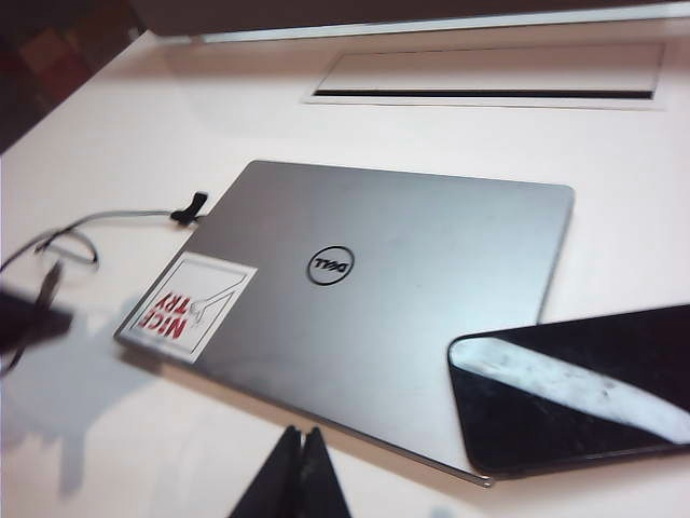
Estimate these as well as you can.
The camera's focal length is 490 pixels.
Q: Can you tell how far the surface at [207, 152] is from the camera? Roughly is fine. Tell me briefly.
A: About 61 cm from the camera.
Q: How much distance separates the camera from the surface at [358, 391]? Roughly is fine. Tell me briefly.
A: Somewhere near 32 cm.
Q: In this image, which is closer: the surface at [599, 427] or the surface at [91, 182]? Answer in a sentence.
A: I'd say the surface at [599, 427].
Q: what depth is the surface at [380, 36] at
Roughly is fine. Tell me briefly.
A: Looks like 67 cm.
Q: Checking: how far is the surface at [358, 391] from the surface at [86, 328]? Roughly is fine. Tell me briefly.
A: 29 cm or so.
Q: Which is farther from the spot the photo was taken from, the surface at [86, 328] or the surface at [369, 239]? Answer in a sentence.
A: I'd go with the surface at [86, 328].
